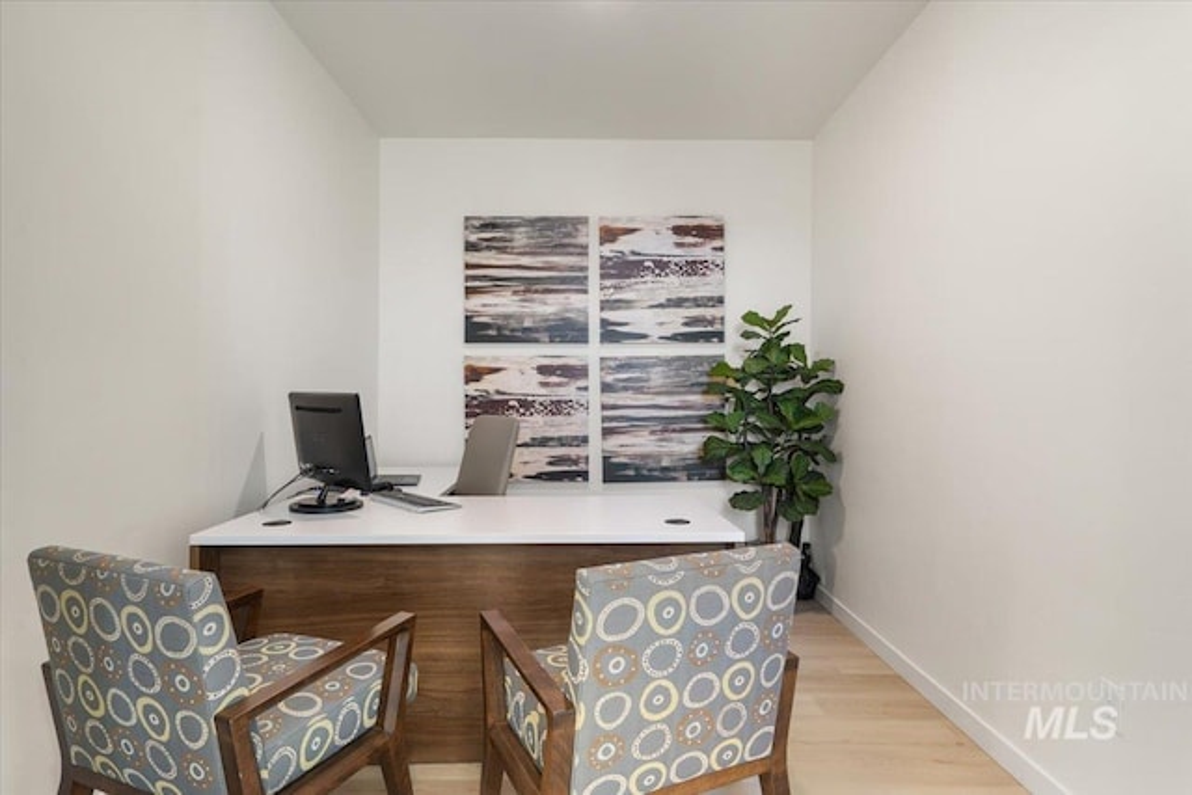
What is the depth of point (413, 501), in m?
2.432
